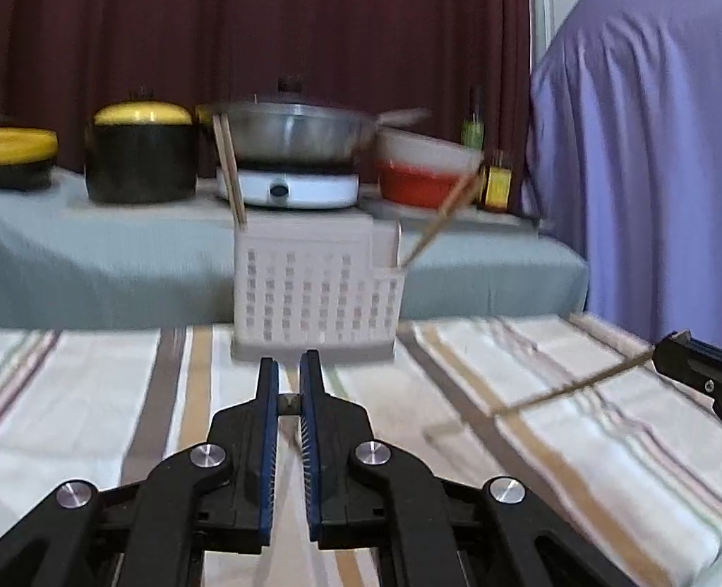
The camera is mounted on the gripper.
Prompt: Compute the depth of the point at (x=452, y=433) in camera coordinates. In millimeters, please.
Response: 368

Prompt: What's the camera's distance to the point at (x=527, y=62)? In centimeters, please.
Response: 98.3

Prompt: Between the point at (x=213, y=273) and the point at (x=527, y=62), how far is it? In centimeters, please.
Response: 97.9

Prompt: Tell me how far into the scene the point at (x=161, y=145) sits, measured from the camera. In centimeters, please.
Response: 61.1

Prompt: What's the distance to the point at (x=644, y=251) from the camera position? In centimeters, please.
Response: 72.7

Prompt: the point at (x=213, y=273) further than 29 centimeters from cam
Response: yes

